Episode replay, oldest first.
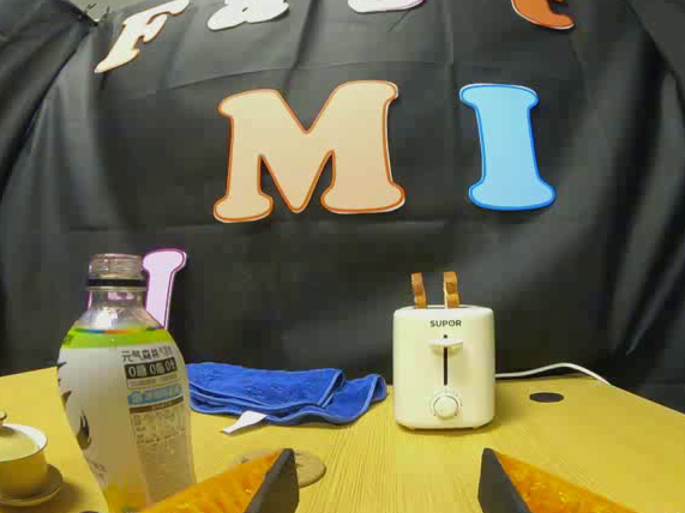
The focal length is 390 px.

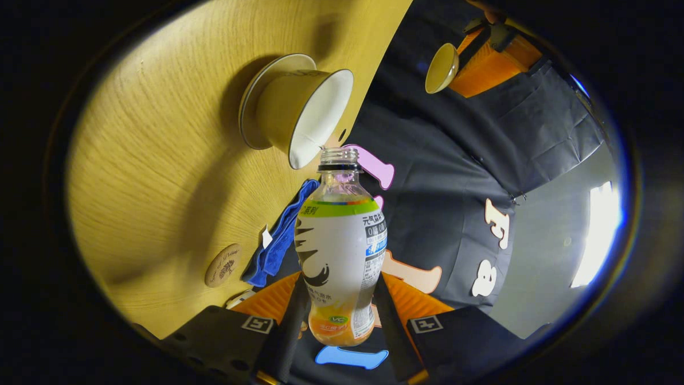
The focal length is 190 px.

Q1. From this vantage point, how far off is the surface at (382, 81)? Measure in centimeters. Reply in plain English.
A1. About 72.6 cm from the camera.

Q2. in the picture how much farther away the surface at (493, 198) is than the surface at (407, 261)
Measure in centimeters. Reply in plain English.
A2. The gap is 24.8 cm.

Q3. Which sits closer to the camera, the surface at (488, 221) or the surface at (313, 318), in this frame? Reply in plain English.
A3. Should be the surface at (313, 318).

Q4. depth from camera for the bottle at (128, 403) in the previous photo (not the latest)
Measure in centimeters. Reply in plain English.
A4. About 13.5 cm from the camera.

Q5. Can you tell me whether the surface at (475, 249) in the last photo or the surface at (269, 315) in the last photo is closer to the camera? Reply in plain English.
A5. That's the surface at (269, 315) in the last photo.

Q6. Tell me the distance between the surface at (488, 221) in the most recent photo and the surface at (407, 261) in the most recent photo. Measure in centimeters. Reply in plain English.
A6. Around 71.7 cm, point to point.

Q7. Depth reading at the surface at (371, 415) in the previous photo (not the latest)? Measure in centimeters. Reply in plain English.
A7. Roughly 52.4 cm from the viewpoint.

